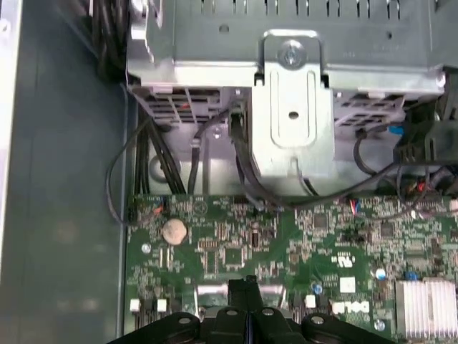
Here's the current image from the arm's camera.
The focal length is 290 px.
<question>narrower than 0.8 centimeters, the coin battery at pixel x=173, y=229? Return a boolean.</question>
<answer>false</answer>
<question>Which sits further from the lens, the metal drive cage at pixel x=293, y=107 or the heat sink at pixel x=426, y=304? Reply in plain English.</question>
<answer>Farther: the heat sink</answer>
